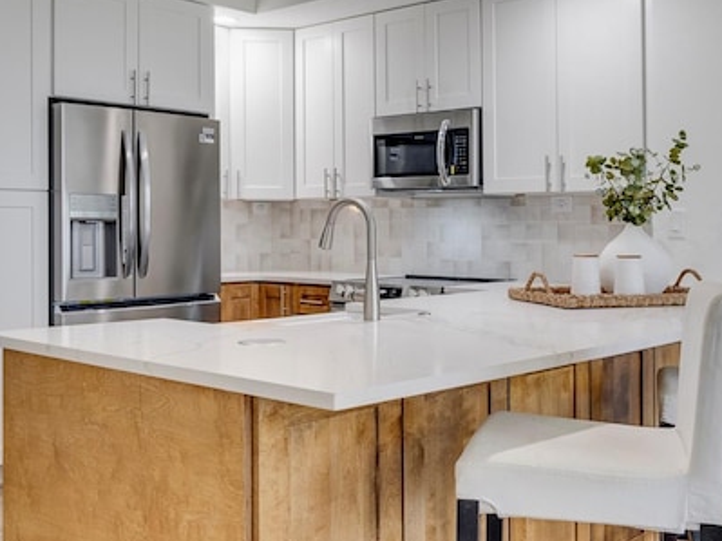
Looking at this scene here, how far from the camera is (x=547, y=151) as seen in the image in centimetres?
413

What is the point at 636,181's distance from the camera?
2.94 meters

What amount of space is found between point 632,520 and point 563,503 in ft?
0.40

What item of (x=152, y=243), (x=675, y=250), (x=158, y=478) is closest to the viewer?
(x=158, y=478)

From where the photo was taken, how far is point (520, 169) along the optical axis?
4.26 meters

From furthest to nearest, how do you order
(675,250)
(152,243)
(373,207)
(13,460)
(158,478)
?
(373,207), (152,243), (675,250), (13,460), (158,478)

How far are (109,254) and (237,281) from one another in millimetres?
987

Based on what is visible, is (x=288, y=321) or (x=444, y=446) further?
(x=288, y=321)

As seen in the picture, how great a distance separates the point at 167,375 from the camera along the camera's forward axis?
5.61 feet

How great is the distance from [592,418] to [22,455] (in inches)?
58.6

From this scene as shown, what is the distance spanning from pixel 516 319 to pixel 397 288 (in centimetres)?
225

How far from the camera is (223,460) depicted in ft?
5.52

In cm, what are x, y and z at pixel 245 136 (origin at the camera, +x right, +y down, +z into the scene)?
(-68, -79, 543)

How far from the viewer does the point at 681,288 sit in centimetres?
291

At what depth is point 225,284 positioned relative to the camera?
16.8 ft

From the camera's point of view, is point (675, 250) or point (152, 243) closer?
point (675, 250)

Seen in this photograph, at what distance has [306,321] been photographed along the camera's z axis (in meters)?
2.65

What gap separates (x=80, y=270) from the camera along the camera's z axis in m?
4.23

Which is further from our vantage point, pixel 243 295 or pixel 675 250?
pixel 243 295

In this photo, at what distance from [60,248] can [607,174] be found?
2.46 meters

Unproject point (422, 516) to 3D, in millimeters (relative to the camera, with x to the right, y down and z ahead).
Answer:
(136, 545, 1970)

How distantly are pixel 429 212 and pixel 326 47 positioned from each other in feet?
3.59

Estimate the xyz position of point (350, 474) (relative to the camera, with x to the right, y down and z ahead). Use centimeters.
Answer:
(-2, 41, 181)
